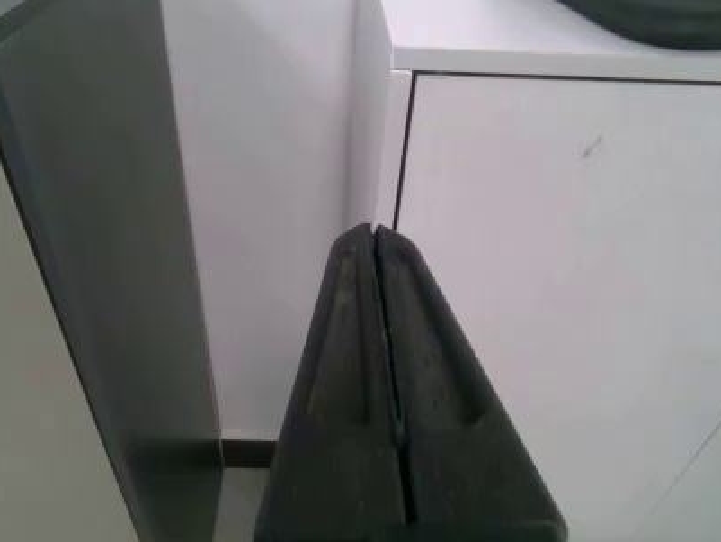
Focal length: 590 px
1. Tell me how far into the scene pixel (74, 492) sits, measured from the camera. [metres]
0.45 metres or so.
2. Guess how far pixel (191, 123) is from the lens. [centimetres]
Looks like 54 centimetres.
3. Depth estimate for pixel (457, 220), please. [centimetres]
About 29 centimetres from the camera.
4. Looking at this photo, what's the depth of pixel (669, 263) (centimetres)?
I'd estimate 32 centimetres.
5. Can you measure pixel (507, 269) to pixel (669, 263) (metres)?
Straight line: 0.08 metres.
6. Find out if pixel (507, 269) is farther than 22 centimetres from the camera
Yes.
